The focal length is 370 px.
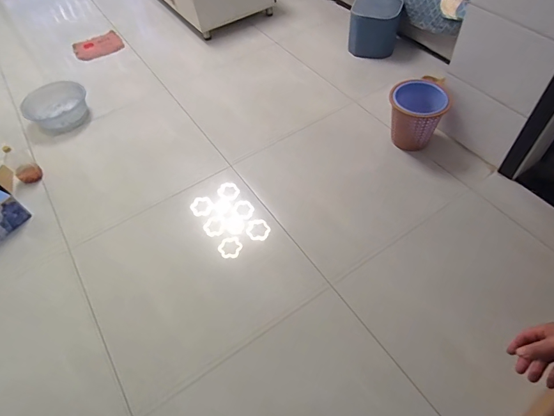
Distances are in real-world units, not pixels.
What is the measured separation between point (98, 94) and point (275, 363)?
1.956m

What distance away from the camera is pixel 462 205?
1587 millimetres

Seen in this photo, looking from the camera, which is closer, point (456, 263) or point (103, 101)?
point (456, 263)

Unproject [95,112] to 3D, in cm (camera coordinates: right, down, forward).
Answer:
(-108.5, -57.2, 227.3)

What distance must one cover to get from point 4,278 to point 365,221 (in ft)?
5.224

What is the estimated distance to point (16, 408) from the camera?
1284 mm

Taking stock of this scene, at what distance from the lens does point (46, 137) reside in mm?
2138

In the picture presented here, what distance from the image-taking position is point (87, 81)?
234.1 cm

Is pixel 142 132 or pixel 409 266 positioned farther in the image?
pixel 142 132

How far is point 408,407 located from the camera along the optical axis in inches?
46.33

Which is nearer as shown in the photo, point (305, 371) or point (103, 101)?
point (305, 371)

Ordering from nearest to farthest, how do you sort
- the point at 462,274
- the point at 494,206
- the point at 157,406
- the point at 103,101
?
the point at 157,406 → the point at 462,274 → the point at 494,206 → the point at 103,101

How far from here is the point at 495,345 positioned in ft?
3.966

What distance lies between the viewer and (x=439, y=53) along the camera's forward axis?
7.547 ft

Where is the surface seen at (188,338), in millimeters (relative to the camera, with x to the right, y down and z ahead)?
(-319, 476, 1337)

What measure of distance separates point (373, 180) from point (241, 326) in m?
0.874

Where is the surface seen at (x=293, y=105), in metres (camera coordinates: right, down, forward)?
(0.102, -0.603, 2.183)

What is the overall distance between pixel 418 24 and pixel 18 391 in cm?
266.9

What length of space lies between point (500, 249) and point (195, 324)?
1.235 m

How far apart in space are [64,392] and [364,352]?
3.436 ft

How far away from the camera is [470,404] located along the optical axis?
1122 millimetres

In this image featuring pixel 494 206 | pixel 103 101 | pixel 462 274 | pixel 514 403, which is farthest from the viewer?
pixel 103 101

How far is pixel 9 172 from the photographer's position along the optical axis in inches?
73.80
